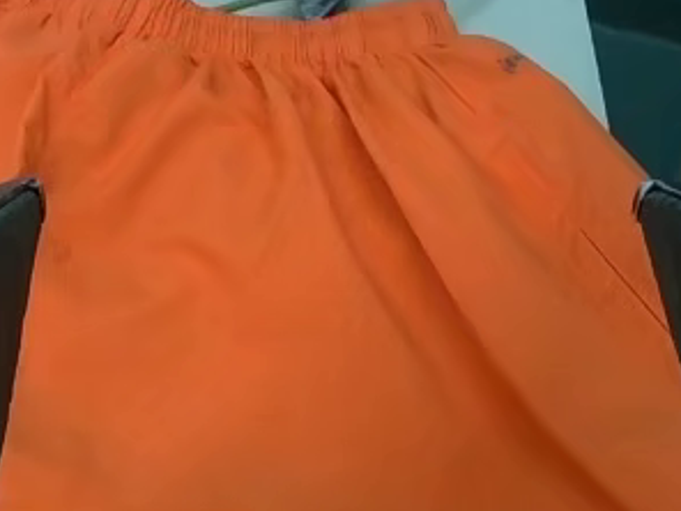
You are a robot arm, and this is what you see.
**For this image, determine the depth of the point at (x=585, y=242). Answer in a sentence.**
In this image, the depth of the point at (x=585, y=242) is roughly 0.265 m.

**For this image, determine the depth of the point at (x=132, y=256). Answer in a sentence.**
In this image, the depth of the point at (x=132, y=256) is roughly 0.273 m.

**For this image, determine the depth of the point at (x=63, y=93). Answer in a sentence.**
In this image, the depth of the point at (x=63, y=93) is roughly 0.306 m.

